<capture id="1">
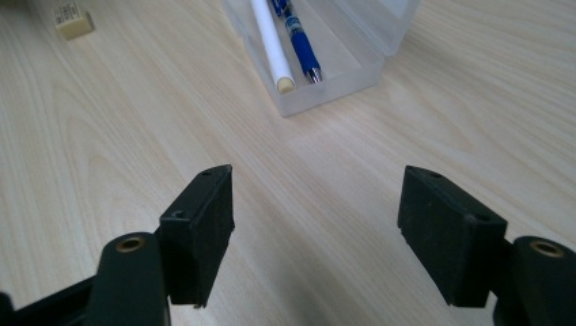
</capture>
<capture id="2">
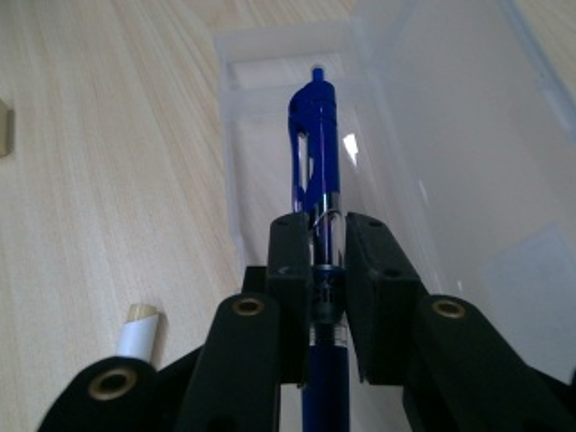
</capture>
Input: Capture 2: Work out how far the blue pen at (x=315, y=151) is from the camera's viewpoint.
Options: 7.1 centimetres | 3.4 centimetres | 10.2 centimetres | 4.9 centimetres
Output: 10.2 centimetres
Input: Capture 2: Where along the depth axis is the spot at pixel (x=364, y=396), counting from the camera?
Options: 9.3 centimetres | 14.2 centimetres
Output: 14.2 centimetres
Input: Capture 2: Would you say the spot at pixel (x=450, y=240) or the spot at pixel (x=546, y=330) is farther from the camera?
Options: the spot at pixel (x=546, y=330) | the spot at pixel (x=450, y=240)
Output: the spot at pixel (x=450, y=240)
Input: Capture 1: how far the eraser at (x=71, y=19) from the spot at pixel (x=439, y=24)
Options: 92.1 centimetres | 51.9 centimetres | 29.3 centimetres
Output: 29.3 centimetres
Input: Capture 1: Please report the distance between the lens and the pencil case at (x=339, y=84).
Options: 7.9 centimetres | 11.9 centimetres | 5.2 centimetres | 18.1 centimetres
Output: 18.1 centimetres
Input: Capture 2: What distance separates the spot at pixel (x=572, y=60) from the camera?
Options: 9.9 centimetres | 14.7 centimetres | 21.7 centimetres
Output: 21.7 centimetres
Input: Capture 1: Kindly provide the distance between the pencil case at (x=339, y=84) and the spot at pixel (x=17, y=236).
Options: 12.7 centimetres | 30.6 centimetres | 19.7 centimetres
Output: 19.7 centimetres
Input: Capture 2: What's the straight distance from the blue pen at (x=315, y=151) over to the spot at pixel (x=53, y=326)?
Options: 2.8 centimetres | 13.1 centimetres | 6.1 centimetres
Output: 13.1 centimetres
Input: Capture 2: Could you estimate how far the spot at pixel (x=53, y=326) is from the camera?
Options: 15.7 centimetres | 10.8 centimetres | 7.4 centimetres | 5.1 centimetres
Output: 15.7 centimetres
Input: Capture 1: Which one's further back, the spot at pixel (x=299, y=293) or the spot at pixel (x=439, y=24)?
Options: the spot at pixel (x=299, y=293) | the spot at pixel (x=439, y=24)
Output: the spot at pixel (x=439, y=24)
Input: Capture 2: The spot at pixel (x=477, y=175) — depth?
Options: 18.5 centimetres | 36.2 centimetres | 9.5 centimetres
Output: 18.5 centimetres
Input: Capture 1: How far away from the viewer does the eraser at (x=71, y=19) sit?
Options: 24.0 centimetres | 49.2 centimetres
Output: 24.0 centimetres
